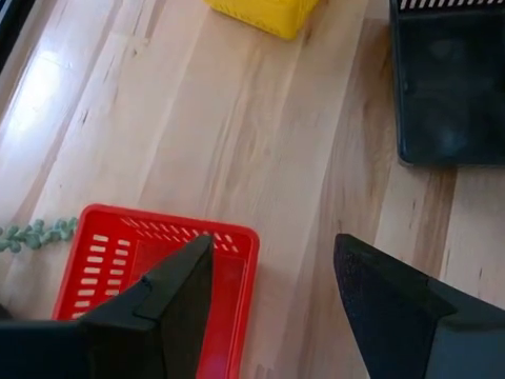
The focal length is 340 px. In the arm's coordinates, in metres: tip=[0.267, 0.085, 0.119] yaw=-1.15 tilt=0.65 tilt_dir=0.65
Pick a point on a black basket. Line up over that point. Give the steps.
Black basket: at (487, 53)
Spot straight below the gripper: (295, 273)
Gap right in the picture: about 0.152 m
Gap up in the picture: about 0.160 m
Picture right, in the arm's axes = (cos(yaw), sin(yaw)) = (cos(-1.15), sin(-1.15)) = (0.408, -0.913)
Picture up, in the arm's axes = (-sin(yaw), cos(yaw)) = (0.913, 0.408)
Move = gap right * picture right + gap up * picture up = 0.152 * (0.408, -0.913) + 0.160 * (0.913, 0.408) = (0.208, -0.073) m
Target = tip + move = (0.267, 0.085) + (0.208, -0.073) = (0.475, 0.012) m
Distance to move = sqrt(0.208^2 + (-0.073)^2) = 0.220 m
Lined up before the move (within 0.02 m)? 0.220 >= 0.02, so no
